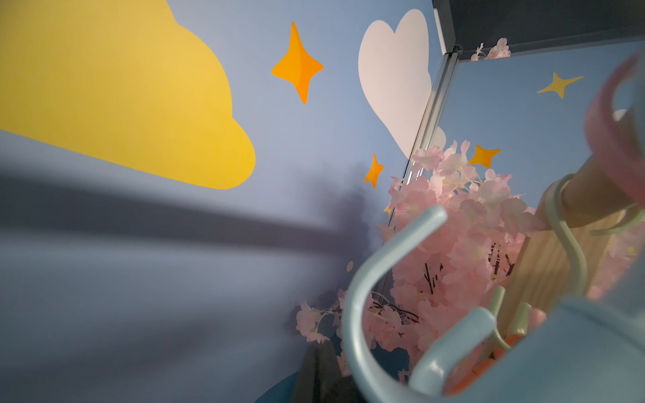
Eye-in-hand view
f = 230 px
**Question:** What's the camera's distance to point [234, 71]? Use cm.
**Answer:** 20.1 cm, roughly.

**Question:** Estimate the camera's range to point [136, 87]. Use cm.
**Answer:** 15.5 cm from the camera.

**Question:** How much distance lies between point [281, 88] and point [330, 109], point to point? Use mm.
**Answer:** About 86 mm, straight-line.

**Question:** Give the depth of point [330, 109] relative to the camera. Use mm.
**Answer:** That's 306 mm.

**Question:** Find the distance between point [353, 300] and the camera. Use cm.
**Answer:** Roughly 7.2 cm from the viewpoint.

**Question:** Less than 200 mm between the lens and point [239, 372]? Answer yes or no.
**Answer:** No.

